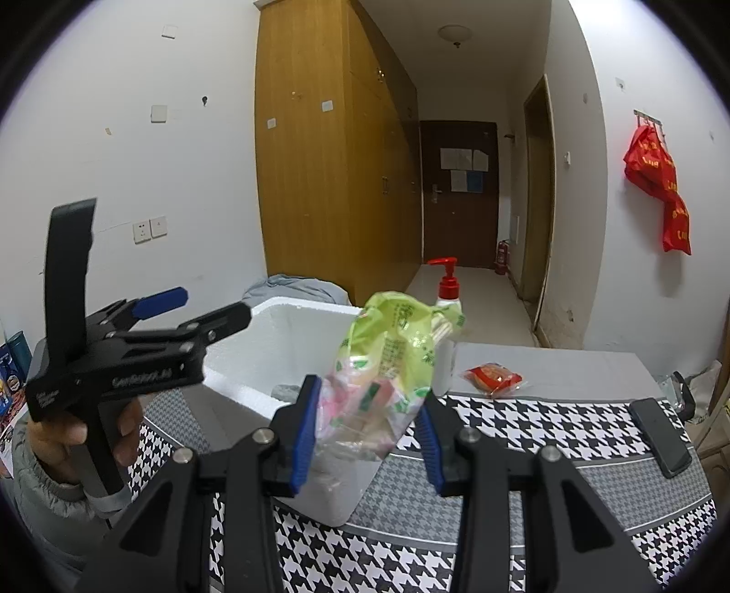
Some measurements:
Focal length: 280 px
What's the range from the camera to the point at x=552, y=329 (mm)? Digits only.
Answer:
1588
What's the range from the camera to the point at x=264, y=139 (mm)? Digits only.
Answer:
1329
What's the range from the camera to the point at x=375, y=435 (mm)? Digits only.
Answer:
92
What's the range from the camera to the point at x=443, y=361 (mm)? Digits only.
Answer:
366
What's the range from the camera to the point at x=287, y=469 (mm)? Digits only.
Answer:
68
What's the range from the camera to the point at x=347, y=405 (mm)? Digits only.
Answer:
98
